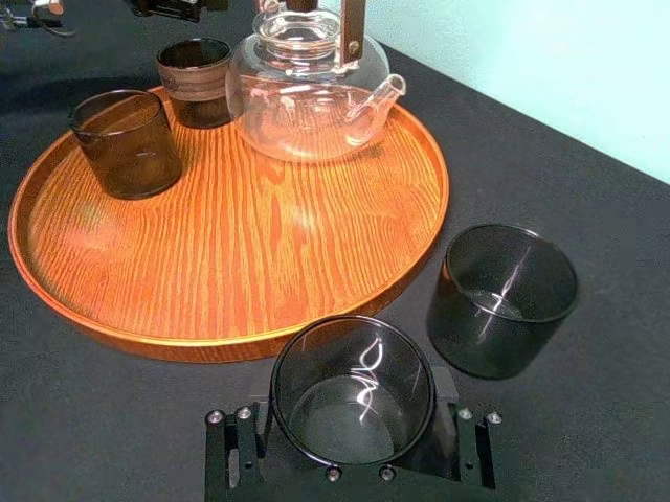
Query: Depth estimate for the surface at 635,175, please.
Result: Estimated at 346 mm.
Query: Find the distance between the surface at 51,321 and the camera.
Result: Depth: 251 mm.
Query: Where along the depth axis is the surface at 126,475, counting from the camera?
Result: It's roughly 193 mm from the lens.
